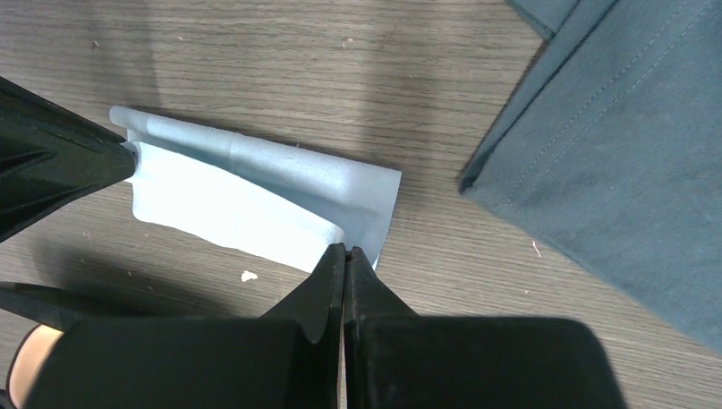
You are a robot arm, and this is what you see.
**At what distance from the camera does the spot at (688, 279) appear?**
around 14.7 cm

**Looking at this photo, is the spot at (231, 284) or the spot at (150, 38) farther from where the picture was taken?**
the spot at (231, 284)

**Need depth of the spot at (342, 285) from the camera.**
around 10.4 cm

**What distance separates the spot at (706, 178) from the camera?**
around 13.0 cm

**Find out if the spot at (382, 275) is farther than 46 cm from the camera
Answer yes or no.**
no

